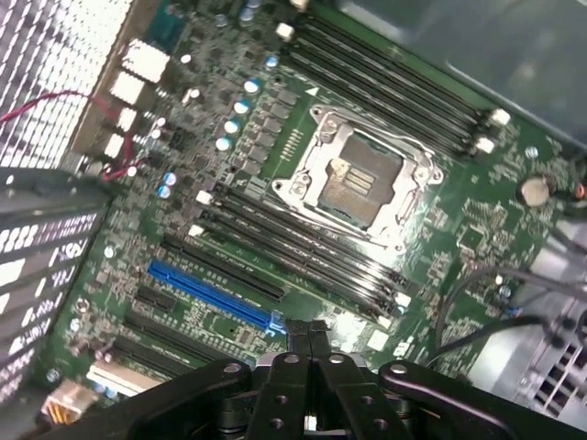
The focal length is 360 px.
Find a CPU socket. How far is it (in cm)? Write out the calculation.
Location: (361, 176)
Opposite edges: (335, 230), (379, 128)
Size in the image = sqrt((379 - 335)**2 + (230 - 128)**2) = 111 px
True size ~ 7.6 cm
Depth = focal length * true size / size in the image = 360 * 7.6 / 111 = 24.6 cm
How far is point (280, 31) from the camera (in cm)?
21.8
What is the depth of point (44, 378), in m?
0.26
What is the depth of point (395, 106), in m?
0.24
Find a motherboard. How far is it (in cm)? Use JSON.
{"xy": [326, 181], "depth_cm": 24.5}
